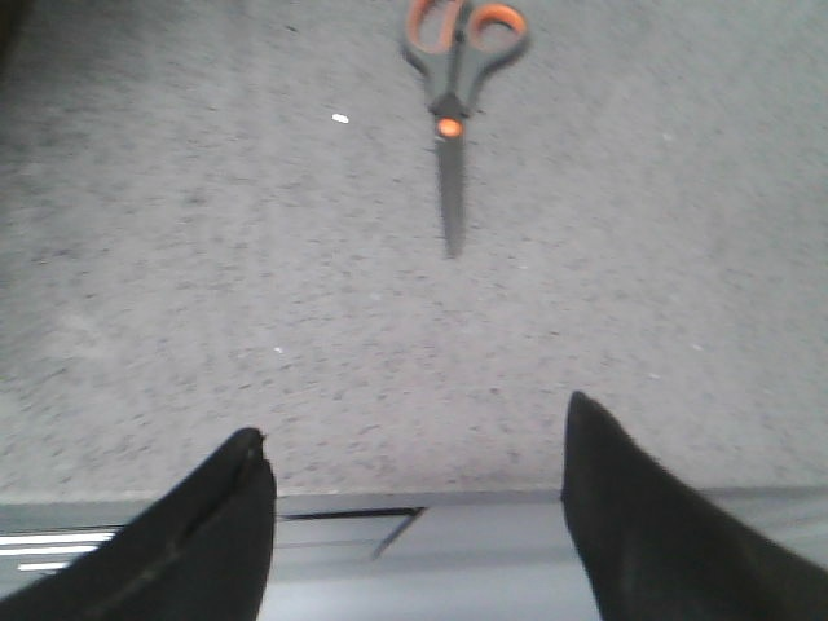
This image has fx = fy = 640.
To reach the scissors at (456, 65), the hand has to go right.
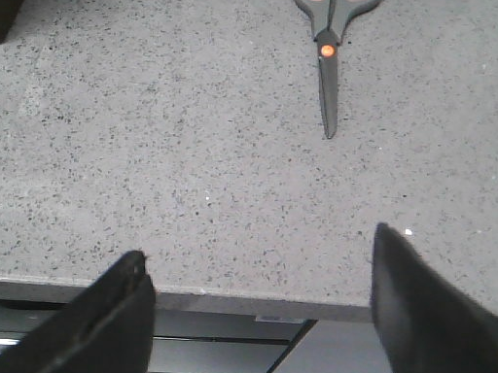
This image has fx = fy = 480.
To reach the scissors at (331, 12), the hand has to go right.
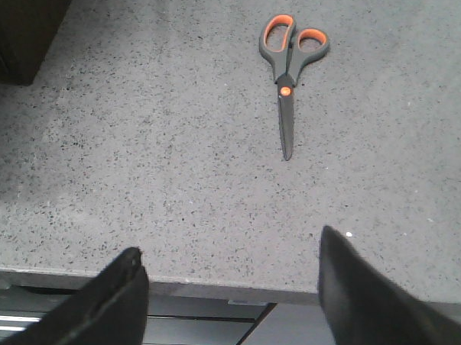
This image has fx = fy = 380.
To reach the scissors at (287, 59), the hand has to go right.
